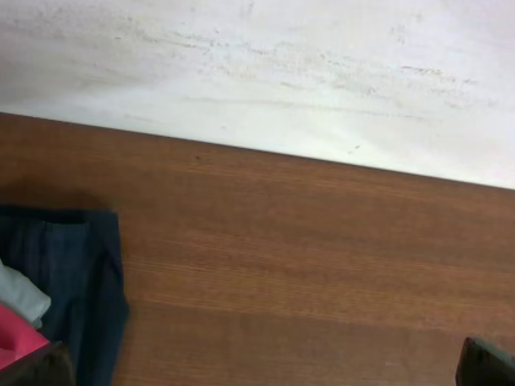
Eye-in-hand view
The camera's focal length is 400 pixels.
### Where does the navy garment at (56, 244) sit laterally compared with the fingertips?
left by 15.2 cm

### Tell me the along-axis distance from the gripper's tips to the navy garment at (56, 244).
roughly 17.5 cm

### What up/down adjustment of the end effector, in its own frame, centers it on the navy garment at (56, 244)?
down by 6.7 cm

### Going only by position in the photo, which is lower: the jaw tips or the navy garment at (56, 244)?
the jaw tips

